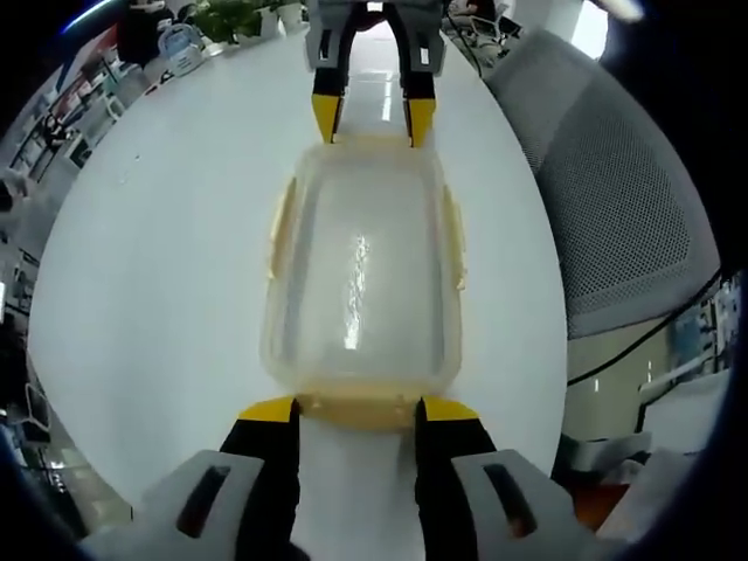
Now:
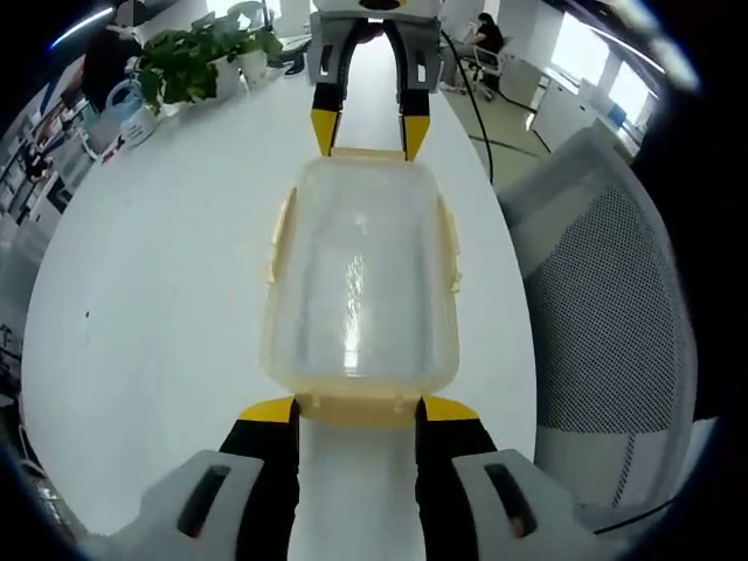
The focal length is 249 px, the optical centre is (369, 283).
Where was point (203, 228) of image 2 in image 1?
[264, 87]
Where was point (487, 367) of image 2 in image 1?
[479, 137]
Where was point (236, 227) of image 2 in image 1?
[292, 82]
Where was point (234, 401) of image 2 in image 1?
[276, 146]
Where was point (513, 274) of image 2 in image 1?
[495, 107]
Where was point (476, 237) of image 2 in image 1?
[464, 89]
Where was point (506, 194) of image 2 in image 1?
[489, 77]
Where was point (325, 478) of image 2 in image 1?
[344, 182]
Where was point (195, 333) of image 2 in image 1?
[252, 124]
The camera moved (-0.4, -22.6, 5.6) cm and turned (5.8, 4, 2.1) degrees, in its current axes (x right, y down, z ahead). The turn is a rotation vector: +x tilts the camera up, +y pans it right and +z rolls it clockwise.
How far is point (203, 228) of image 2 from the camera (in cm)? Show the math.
Match in image 1: (264, 87)
Lens distortion: too large to triangulate
Estimated depth ≈ 25.4 cm
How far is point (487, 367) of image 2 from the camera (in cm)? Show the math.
Match in image 1: (479, 137)
Lens distortion: too large to triangulate
Estimated depth ≈ 19.8 cm
